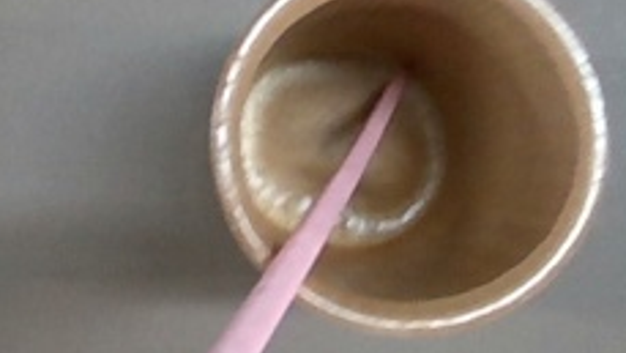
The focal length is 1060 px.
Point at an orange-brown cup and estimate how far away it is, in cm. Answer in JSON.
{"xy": [471, 206], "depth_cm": 27.9}
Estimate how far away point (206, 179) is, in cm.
34.0
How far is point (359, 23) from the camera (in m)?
0.281
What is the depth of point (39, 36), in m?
0.342
